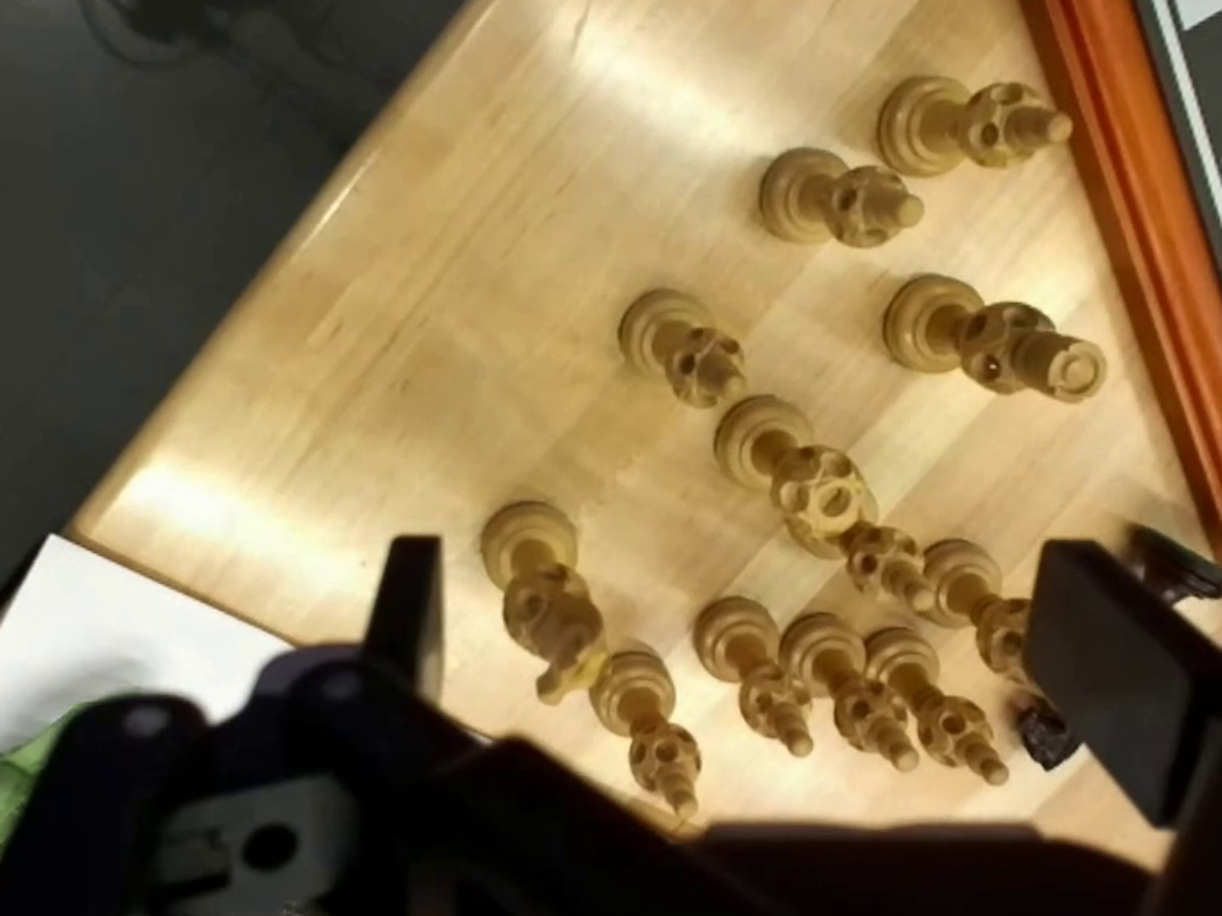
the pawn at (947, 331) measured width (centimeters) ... 2.3
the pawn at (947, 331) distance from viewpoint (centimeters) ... 31.7
